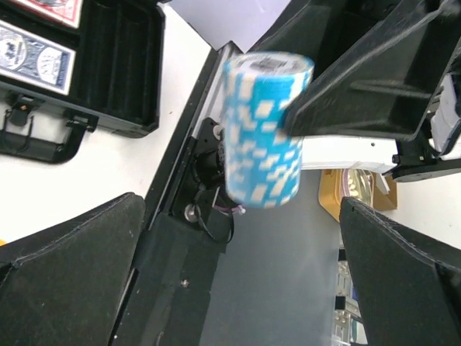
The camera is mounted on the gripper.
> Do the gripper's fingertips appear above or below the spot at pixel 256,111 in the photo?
below
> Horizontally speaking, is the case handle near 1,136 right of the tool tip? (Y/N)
N
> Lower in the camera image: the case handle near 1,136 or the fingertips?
the fingertips
